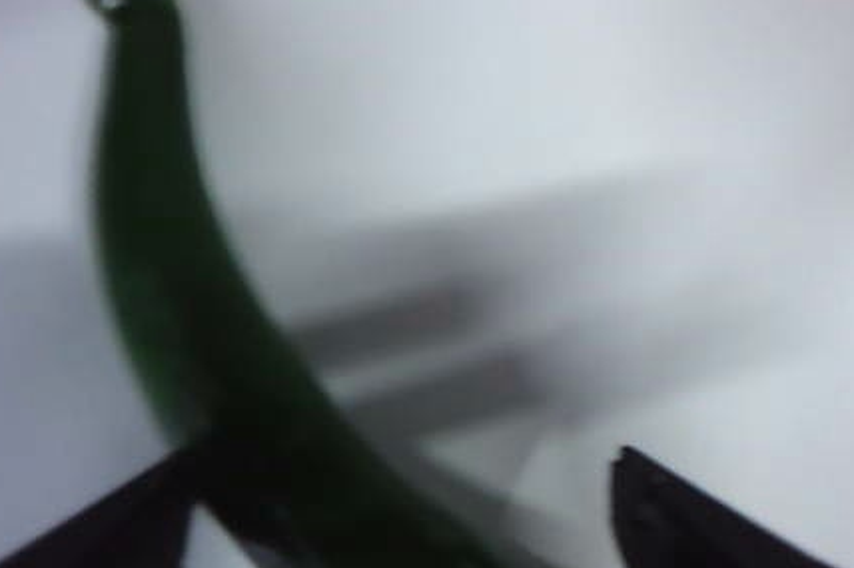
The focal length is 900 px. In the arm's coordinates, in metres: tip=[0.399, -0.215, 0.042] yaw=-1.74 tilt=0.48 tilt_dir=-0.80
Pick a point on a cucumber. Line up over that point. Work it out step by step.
Cucumber: pixel (286, 437)
Spot straight below the gripper: (401, 481)
Error right in the picture ≈ -0.020 m
Error up in the picture ≈ 0.009 m
Picture right, in the arm's axes = (cos(yaw), sin(yaw)) = (cos(-1.74), sin(-1.74)) = (-0.168, -0.986)
Picture up, in the arm's axes = (-sin(yaw), cos(yaw)) = (0.986, -0.168)
Move = error right × picture right + error up × picture up = -0.020 × (-0.168, -0.986) + 0.009 × (0.986, -0.168) = (0.012, 0.018) m
Goal = tip + move = (0.399, -0.215) + (0.012, 0.018) = (0.411, -0.197) m
Distance to move = √(0.012² + 0.018²) = 0.022 m
Lined up to begin with (within 0.02 m)? 0.022 ≥ 0.02, so no
